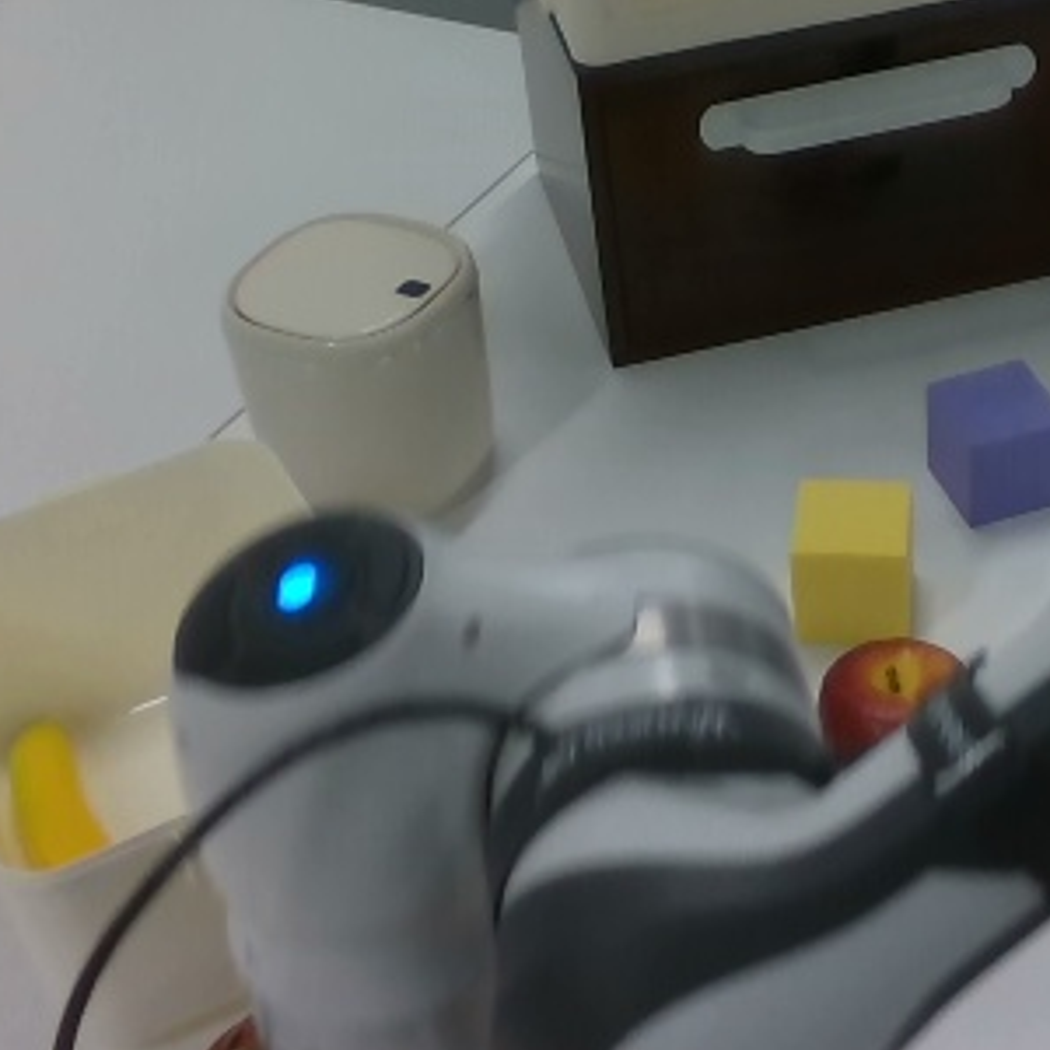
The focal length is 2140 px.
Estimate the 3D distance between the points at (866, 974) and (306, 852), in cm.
15.3
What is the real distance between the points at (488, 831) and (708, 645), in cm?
8.4
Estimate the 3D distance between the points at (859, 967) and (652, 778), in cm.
7.1
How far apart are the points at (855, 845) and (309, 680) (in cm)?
14.4
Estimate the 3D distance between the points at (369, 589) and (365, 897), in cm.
8.6
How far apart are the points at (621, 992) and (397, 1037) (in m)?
0.133
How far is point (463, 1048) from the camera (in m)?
0.617
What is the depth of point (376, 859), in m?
0.564
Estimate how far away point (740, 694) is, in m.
0.567
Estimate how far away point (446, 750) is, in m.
0.566
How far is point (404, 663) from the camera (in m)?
0.547
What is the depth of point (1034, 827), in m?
0.497
